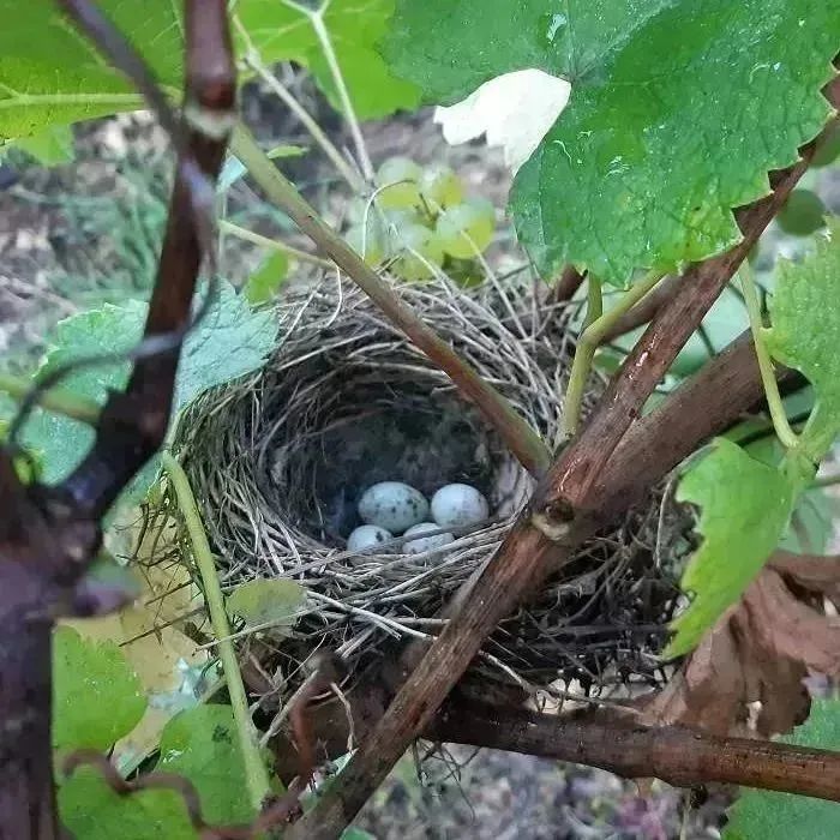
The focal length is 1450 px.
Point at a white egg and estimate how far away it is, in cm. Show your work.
Location: (393, 507)
Edges: (359, 503), (427, 509)
Size in pixels = √((427 − 359)² + (509 − 503)²) = 68 px
True size ≈ 2.1 cm
Depth = focal length × true size / size in pixels = 1450 × 2.1 / 68 = 44.8 cm
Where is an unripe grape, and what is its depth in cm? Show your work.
Location: (467, 228)
Edges: (445, 251), (490, 203)
Size in pixels = √((490 − 445)² + (251 − 203)²) = 66 px
True size ≈ 1.9 cm
Depth = focal length × true size / size in pixels = 1450 × 1.9 / 66 = 41.7 cm
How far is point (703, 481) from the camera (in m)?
0.25
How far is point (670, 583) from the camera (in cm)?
35.4
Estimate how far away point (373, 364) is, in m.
0.43
